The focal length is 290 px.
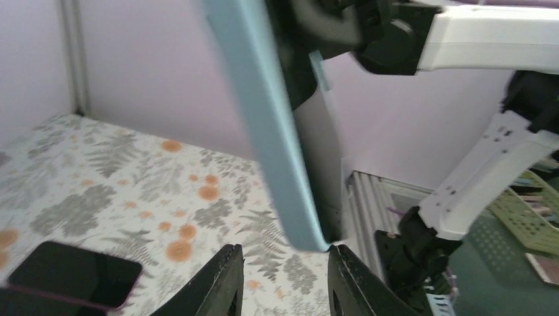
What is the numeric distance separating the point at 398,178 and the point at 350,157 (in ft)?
0.521

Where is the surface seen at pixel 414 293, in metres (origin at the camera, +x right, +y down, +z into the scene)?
(0.236, 0.241, 0.497)

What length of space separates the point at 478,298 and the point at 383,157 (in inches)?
14.45

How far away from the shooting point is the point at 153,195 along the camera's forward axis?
0.539m

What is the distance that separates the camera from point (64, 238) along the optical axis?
42.8 cm

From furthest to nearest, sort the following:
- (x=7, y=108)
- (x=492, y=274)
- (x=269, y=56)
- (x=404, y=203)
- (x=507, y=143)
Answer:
(x=404, y=203), (x=492, y=274), (x=7, y=108), (x=507, y=143), (x=269, y=56)

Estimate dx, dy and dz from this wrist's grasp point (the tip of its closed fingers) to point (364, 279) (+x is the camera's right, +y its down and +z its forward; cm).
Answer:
(1.8, -0.6, -2.8)

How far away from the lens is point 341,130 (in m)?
0.727

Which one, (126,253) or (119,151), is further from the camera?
(119,151)

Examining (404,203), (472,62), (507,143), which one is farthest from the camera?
(404,203)

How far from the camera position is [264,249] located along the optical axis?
509 millimetres

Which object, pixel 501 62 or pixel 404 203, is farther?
pixel 404 203

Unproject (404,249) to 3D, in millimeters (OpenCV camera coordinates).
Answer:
(218, 164, 501)

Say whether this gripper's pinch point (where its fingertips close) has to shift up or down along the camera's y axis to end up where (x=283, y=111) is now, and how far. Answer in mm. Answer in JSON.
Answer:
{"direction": "up", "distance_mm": 45}

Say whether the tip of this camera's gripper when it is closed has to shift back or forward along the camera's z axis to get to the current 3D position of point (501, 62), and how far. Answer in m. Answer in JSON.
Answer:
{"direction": "forward", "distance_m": 0.173}

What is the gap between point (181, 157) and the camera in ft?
2.138

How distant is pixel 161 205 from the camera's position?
527 mm

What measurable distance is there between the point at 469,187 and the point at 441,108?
1.169 feet

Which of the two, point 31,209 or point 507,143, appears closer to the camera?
point 507,143

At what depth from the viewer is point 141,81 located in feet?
2.224

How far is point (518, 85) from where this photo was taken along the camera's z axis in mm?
342

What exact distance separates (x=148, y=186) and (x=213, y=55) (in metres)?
0.317

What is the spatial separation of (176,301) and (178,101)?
70.3cm

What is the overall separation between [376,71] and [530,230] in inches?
28.62

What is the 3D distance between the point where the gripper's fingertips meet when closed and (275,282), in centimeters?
40.5

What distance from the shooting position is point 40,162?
53.0cm

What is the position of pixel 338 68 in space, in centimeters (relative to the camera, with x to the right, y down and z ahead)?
(13.0, -19.9, 64.2)
